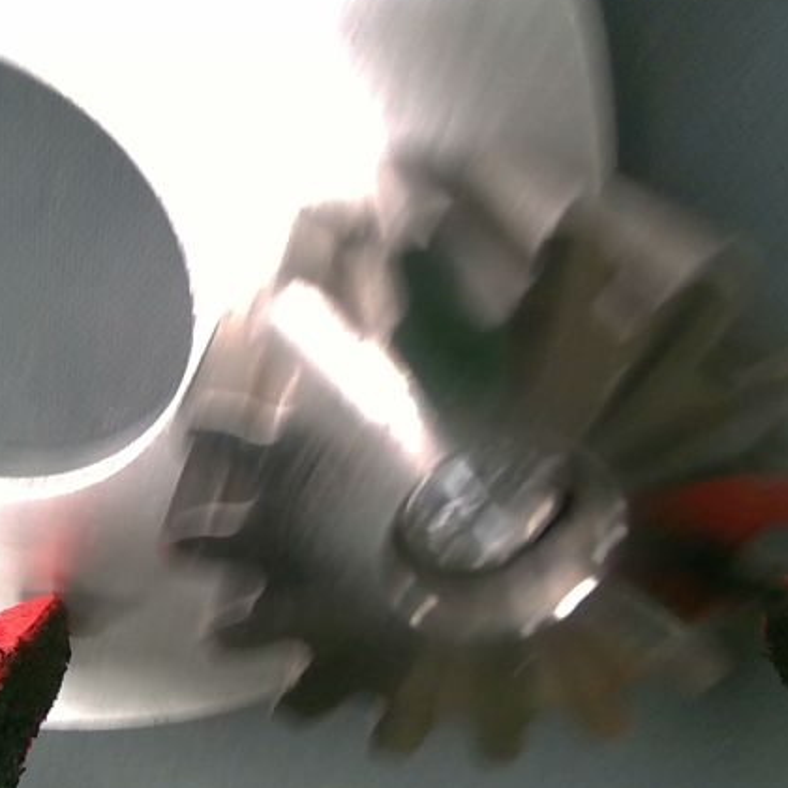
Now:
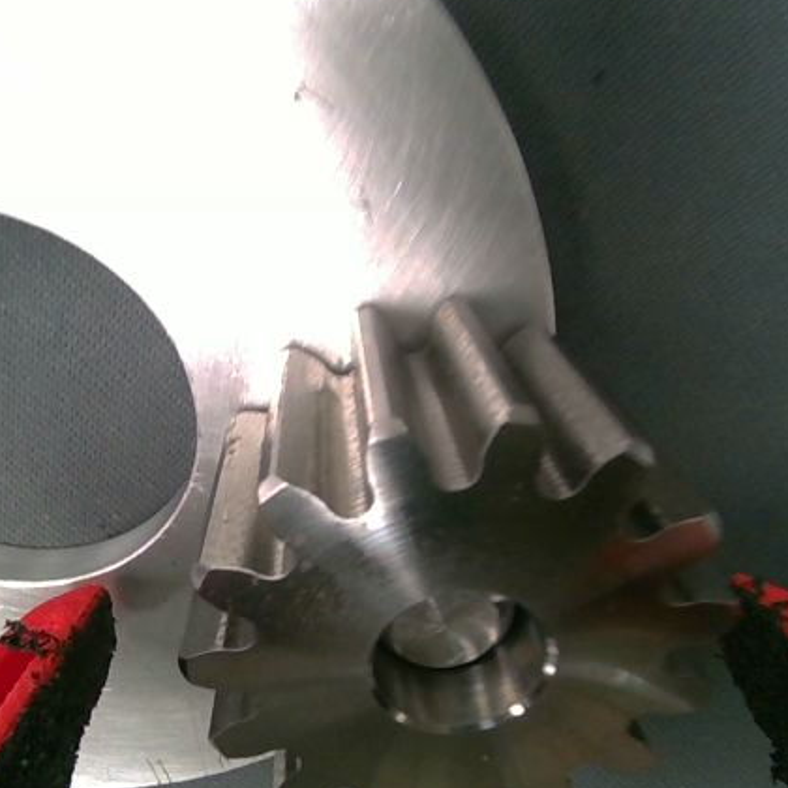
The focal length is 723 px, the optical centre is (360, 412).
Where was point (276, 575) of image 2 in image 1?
[277, 435]
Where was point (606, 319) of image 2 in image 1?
[664, 186]
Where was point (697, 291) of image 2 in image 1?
[770, 152]
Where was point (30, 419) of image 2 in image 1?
[12, 299]
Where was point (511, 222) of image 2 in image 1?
[558, 49]
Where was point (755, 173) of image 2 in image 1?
out of view
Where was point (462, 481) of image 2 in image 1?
[502, 315]
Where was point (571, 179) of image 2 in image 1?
[628, 8]
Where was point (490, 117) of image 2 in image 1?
out of view
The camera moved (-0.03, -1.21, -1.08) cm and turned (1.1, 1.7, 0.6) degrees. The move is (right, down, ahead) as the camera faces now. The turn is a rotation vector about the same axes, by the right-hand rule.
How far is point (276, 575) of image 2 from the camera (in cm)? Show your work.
In image 1: (277, 435)
Lens distortion: small
Without the rotation = (277, 435) rotated by (-1.1, -1.7, -0.6) degrees = (255, 450)
Parallax in y = 450 - 575 = -125 px
Pixels from centre = 450 - 412 = 38 px
Depth = (focal length * move down - pixels from centre * move ahead) / parallax = (723 * (-1.21) - 38 * (-1.08)) / (-125) = (-874.83 - (-41.04)) / (-125) = -833.79 / (-125) = 6.7 cm
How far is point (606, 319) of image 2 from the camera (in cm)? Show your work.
In image 1: (664, 186)
Lens distortion: small
Without the rotation = (664, 186) rotated by (-1.1, -1.7, -0.6) degrees = (635, 201)
Parallax in y = 201 - 319 = -118 px
Pixels from centre = 201 - 412 = -211 px
Depth = (focal length * move down - pixels from centre * move ahead) / parallax = (723 * (-1.21) - (-211) * (-1.08)) / (-118) = (-874.83 - 227.88) / (-118) = -1102.71 / (-118) = 9.3 cm
